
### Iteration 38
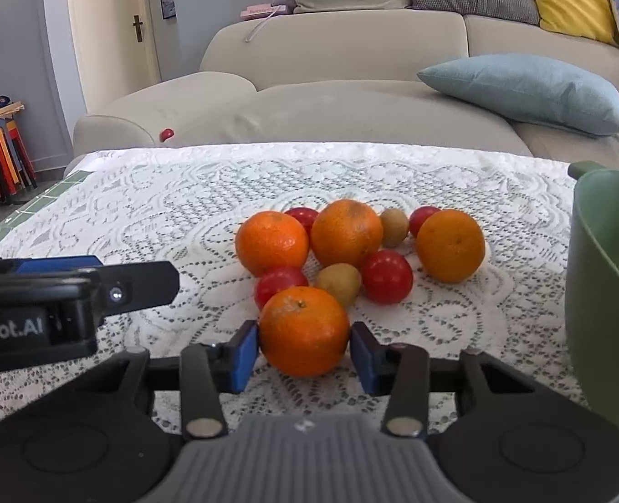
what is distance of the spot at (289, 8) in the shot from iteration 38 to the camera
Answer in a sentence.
The camera depth at the spot at (289, 8) in the shot from iteration 38 is 107.4 cm.
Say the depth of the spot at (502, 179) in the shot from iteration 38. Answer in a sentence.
The spot at (502, 179) in the shot from iteration 38 lies at roughly 32.5 cm from the camera.

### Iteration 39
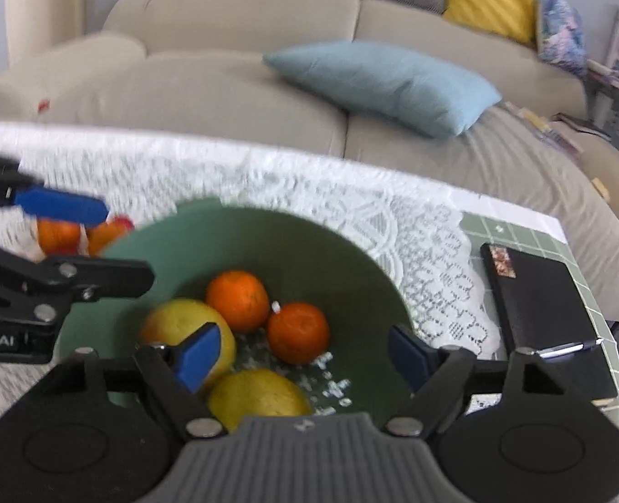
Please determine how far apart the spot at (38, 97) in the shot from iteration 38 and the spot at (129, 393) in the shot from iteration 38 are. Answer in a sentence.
The estimated distance from the spot at (129, 393) in the shot from iteration 38 to the spot at (38, 97) in the shot from iteration 38 is 263.1 cm.

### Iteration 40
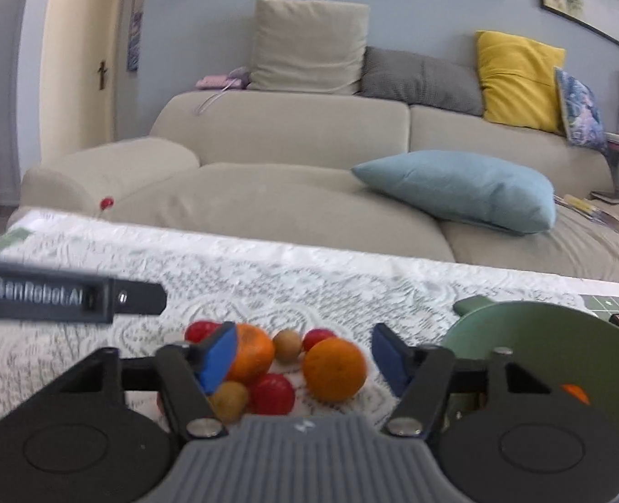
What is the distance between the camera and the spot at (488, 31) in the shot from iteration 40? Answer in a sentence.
Looking through the camera, the spot at (488, 31) in the shot from iteration 40 is about 104.9 cm away.
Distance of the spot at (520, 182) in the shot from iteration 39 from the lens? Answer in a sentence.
The camera's distance to the spot at (520, 182) in the shot from iteration 39 comes out to 55.7 cm.

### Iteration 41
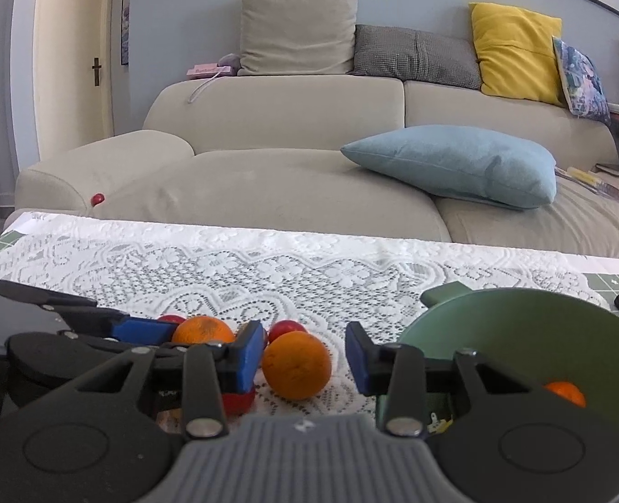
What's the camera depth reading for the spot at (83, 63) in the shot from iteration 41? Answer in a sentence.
By my estimate, the spot at (83, 63) in the shot from iteration 41 is 197.5 cm from the camera.
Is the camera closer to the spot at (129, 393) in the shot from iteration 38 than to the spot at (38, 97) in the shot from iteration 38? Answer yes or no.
Yes.
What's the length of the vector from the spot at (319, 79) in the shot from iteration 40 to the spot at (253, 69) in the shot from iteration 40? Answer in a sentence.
The distance separating the spot at (319, 79) in the shot from iteration 40 and the spot at (253, 69) in the shot from iteration 40 is roughly 27.6 cm.
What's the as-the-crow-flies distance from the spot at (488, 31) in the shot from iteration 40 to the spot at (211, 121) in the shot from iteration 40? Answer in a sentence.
The actual distance between the spot at (488, 31) in the shot from iteration 40 and the spot at (211, 121) in the shot from iteration 40 is close to 119.7 cm.
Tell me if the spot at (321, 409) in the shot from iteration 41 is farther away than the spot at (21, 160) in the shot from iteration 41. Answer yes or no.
No.
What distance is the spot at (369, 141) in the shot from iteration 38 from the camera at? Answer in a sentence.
The estimated depth of the spot at (369, 141) in the shot from iteration 38 from the camera is 46.6 cm.
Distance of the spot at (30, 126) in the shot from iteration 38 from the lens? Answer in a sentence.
The depth of the spot at (30, 126) in the shot from iteration 38 is 177.7 cm.
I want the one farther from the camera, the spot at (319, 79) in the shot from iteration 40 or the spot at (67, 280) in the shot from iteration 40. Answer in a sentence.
Out of the spot at (319, 79) in the shot from iteration 40 and the spot at (67, 280) in the shot from iteration 40, the one further from the camera is the spot at (319, 79) in the shot from iteration 40.
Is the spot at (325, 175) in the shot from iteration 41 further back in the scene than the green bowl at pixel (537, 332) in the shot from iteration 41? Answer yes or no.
Yes.
